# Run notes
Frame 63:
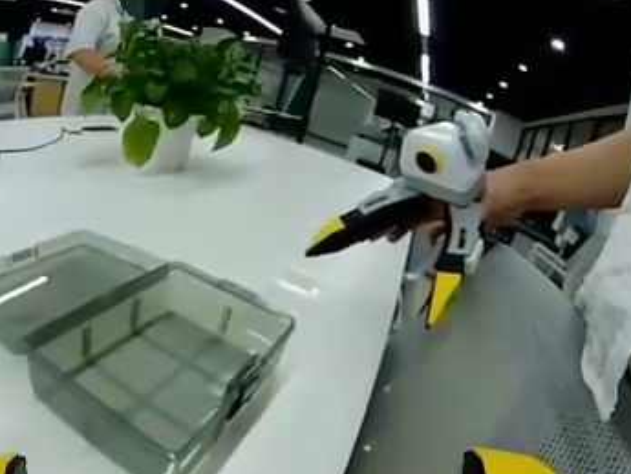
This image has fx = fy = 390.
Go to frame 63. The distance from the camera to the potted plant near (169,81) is 638 mm.
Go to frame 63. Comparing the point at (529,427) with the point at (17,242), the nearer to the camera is the point at (529,427).
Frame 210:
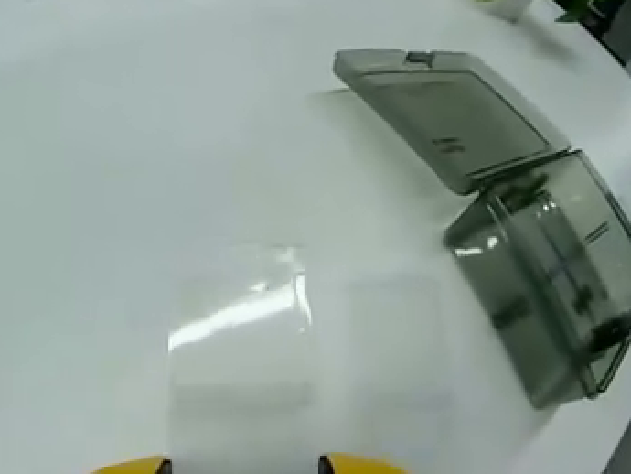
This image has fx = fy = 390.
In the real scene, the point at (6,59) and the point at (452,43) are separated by 431 mm, point to point.
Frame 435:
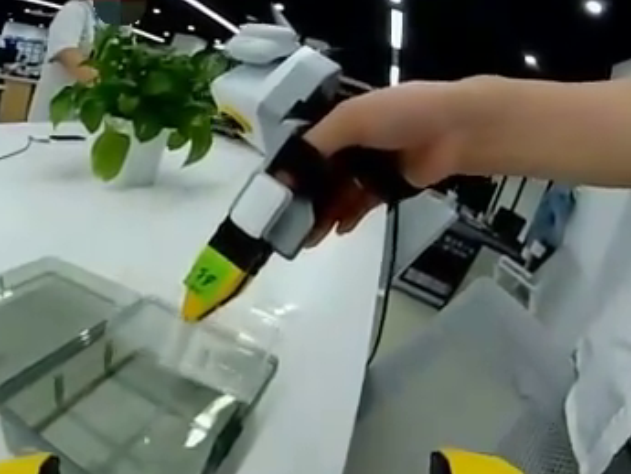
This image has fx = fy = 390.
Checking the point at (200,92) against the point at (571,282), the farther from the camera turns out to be the point at (571,282).
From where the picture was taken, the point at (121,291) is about 288 mm away.
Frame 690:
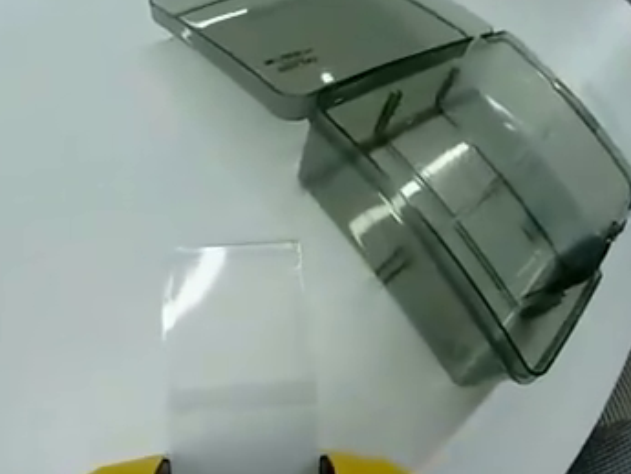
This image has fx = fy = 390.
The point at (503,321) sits 159 mm from the camera.
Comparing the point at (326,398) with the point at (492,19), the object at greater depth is the point at (492,19).
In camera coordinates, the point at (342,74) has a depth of 159 mm.
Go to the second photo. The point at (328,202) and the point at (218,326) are 86 mm apart.
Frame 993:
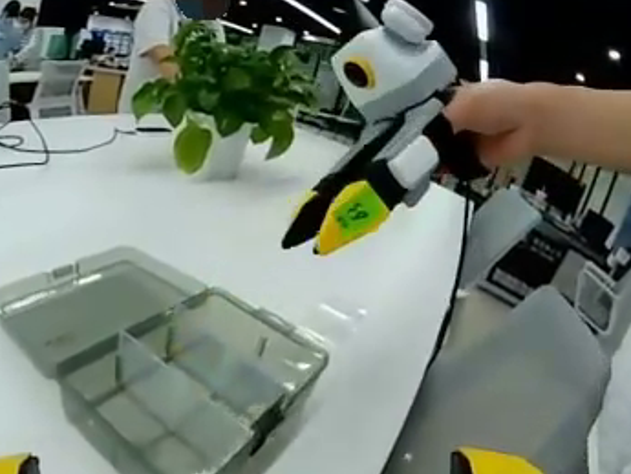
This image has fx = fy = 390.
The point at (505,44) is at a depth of 4225 mm.
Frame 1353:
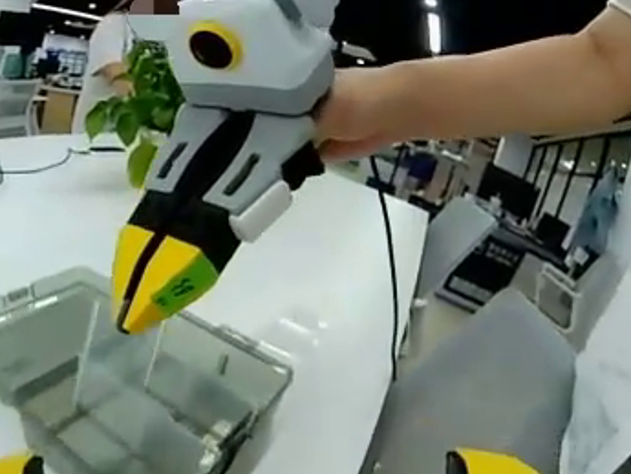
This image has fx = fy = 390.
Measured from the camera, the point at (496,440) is 211 mm away.
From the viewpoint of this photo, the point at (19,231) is 408 mm away.
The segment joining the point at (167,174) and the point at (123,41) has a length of 1579 mm.
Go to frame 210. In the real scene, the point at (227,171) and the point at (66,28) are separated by 207 mm, point to point.
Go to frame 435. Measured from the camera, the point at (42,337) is 210 mm away.
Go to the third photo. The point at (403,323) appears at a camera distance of 2472 mm.
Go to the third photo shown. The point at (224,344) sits 274 mm from the camera.
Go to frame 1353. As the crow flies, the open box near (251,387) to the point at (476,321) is 228 mm.
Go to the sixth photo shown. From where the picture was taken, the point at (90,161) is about 832 mm away.
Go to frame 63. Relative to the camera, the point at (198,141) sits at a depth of 1167 mm.
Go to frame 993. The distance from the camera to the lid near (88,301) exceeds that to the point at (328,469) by 39 mm.
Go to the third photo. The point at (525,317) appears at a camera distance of 282 mm.
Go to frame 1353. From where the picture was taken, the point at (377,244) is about 906 mm away.
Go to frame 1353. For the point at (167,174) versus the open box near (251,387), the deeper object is the open box near (251,387).
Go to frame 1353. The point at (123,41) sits 1345 mm from the camera.
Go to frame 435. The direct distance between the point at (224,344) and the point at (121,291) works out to 100 mm.
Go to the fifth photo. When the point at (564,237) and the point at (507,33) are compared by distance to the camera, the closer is the point at (564,237).
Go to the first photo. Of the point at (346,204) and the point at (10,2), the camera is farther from the point at (10,2).
